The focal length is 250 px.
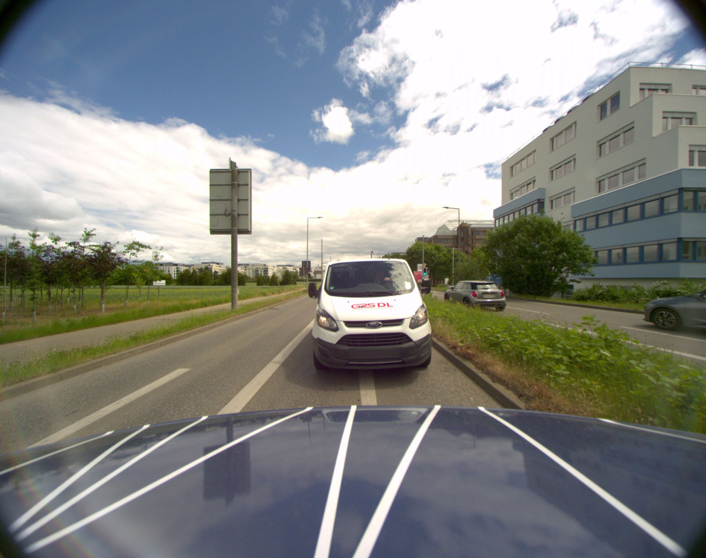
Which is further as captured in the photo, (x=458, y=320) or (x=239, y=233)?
(x=239, y=233)

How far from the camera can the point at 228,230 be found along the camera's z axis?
13044 millimetres

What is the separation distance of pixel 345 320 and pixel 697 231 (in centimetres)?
2948

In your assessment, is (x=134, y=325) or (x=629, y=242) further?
(x=629, y=242)

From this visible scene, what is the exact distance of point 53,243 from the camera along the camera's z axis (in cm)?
1903

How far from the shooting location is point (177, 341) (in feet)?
21.9

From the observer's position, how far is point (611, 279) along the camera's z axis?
2379cm

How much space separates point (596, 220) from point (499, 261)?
13591mm

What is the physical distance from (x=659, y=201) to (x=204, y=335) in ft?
105

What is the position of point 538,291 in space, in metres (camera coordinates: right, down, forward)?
(12.88, 0.70, 17.36)

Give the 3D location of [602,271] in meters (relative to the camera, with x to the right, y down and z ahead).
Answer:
(23.85, -1.02, 23.83)

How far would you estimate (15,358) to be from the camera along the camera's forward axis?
7.29 metres

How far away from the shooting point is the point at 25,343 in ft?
30.0

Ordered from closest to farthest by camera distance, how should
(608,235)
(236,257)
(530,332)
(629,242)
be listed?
1. (530,332)
2. (236,257)
3. (629,242)
4. (608,235)

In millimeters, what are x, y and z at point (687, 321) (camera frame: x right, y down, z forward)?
(8640, 1036, 6435)

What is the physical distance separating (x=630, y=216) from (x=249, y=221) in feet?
121

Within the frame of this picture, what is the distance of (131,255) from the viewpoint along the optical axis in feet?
62.8

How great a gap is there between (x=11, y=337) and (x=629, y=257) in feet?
129

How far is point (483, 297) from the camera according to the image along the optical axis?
33.1ft

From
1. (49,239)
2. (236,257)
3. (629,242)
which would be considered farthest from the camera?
(629,242)

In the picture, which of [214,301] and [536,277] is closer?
[536,277]

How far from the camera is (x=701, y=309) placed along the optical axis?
20.5 feet

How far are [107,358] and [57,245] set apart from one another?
23432 mm
